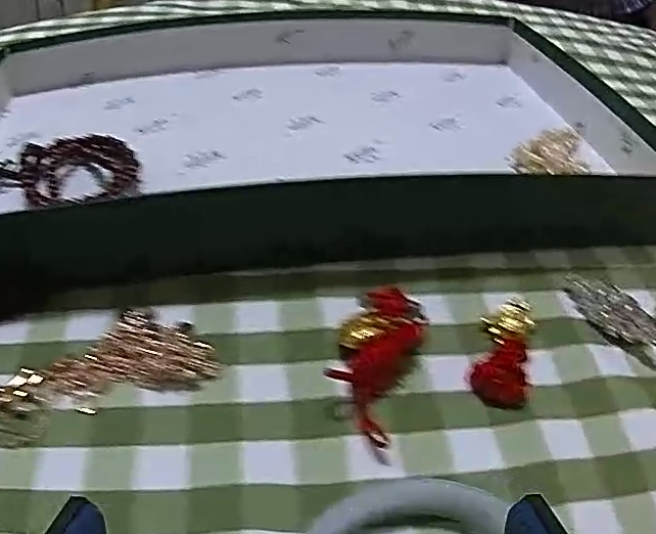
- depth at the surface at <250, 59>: 380 mm
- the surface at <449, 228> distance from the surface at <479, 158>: 87 mm
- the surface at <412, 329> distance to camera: 192 mm
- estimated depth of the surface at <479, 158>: 300 mm
